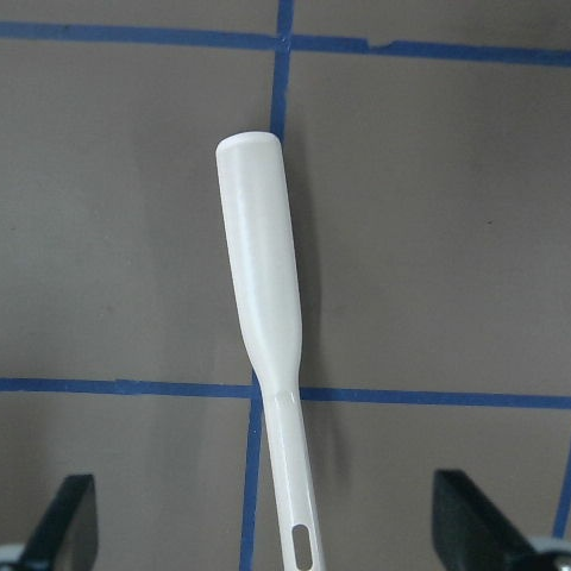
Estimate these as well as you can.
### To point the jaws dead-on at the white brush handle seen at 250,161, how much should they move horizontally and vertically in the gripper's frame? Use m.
Right 0.005 m / up 0.115 m.

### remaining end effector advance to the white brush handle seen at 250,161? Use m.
Approx. 0.166 m.

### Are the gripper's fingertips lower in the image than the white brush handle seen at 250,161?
Yes.

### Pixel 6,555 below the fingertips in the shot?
Yes.

